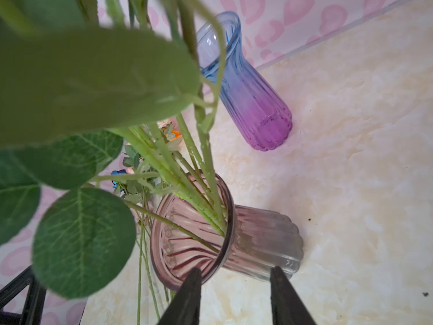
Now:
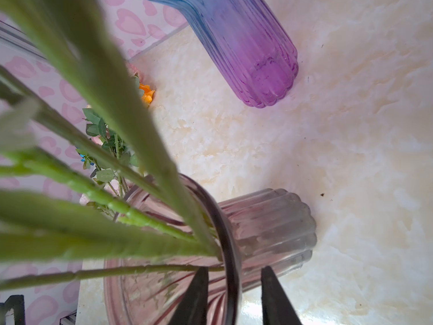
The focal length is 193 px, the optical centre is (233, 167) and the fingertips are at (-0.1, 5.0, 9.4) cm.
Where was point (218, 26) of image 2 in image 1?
[234, 95]
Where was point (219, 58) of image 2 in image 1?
[235, 115]
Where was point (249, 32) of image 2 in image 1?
[256, 100]
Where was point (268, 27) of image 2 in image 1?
[269, 98]
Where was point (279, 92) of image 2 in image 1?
[278, 141]
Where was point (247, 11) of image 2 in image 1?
[255, 88]
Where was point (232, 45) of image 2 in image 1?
[244, 108]
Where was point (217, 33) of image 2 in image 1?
[234, 99]
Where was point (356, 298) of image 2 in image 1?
[337, 310]
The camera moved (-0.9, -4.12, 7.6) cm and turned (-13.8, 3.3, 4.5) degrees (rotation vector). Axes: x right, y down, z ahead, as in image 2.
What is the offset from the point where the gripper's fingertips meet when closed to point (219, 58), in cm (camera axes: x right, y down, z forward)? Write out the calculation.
In image 1: (235, 115)
Lens distortion: small
With the camera's turn undone = (235, 115) rotated by (13.8, -3.3, -4.5) degrees = (217, 61)
Disparity in y = 61 − 58 = 3 px, too small to triangulate
Depth ≈ 22.7 cm
Right of the camera ≈ -1.7 cm
Down from the camera ≈ -12.0 cm
Offset = (right, down, depth) − fingertips = (-1.7, -12.0, 22.7) − (-0.1, 5.0, 9.4) = (-1.6, -17.0, 13.3) cm
Would closing now pinch that exact spot? no
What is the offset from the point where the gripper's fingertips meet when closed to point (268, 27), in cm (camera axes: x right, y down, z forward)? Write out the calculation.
In image 1: (269, 98)
Lens distortion: small
With the camera's turn undone = (269, 98) rotated by (13.8, -3.3, -4.5) degrees = (253, 38)
Disparity in x = 253 − 268 = -15 px
Pixels from centre = 253 − 233 = 20 px
Depth = (focal length × move right − pixels from centre × move ahead) ÷ disparity = (193 × (-0.9) − 20 × 7.6) ÷ (-15) = (-173.7 − 152) ÷ (-15) = -325.7 ÷ (-15) = 21.7 cm
Right of the camera ≈ 3.9 cm
Down from the camera ≈ -14.8 cm
Offset = (right, down, depth) − fingertips = (3.9, -14.8, 21.7) − (-0.1, 5.0, 9.4) = (4.0, -19.8, 12.3) cm
Would closing now pinch that exact spot? no
